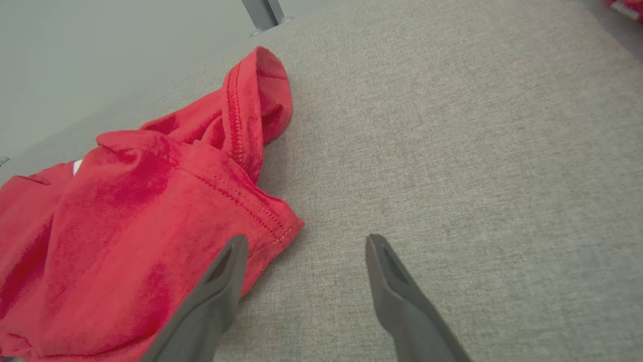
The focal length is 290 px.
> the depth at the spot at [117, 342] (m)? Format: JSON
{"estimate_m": 0.129}
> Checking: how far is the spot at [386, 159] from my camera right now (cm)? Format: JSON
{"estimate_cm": 16.5}
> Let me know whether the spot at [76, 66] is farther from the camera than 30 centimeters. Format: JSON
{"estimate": true}
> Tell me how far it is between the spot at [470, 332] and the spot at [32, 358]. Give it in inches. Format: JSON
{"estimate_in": 9.3}
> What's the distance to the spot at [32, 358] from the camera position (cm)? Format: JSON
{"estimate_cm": 14.4}
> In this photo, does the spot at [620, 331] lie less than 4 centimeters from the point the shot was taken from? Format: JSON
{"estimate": false}
